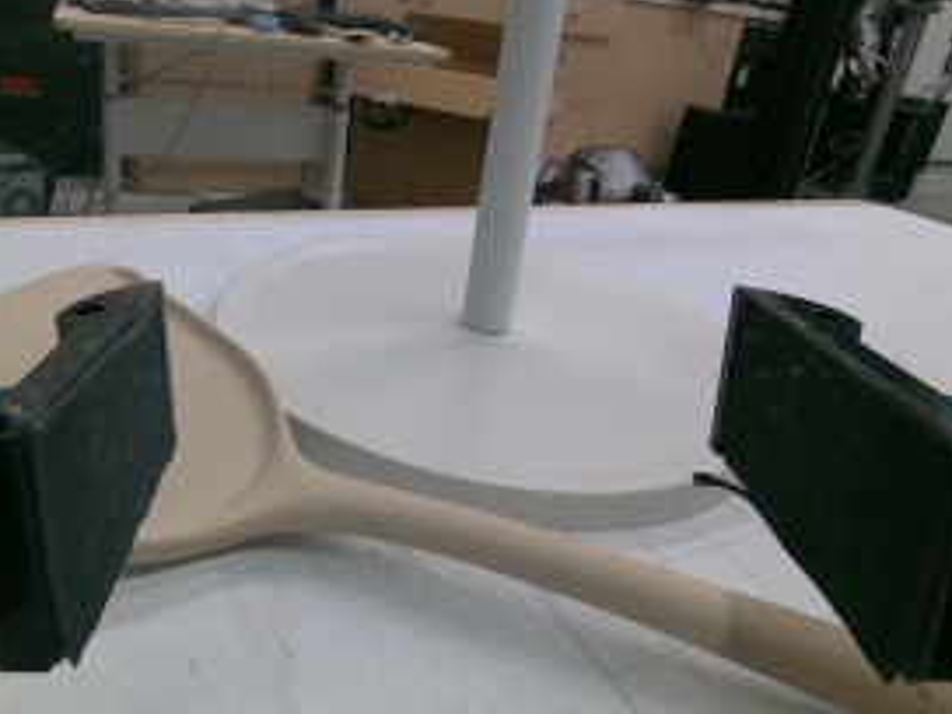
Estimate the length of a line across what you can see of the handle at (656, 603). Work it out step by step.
Physical span: about 1.3 cm
Edge pixels: (648, 629), (667, 572)
Apparent span = sqrt((667 - 648)^2 + (629 - 572)^2) = 60 px
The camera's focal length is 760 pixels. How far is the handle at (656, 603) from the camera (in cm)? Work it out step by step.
Distance from the camera = focal length * physical span / apparent span = 760 * 1.3 / 60 = 16.5 cm
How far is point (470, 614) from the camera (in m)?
0.18
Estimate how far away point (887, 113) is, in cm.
325.1
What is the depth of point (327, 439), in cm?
22.1
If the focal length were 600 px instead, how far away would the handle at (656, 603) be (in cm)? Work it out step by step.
Distance from the camera = focal length * physical span / apparent span = 600 * 1.3 / 60 = 13.0 cm
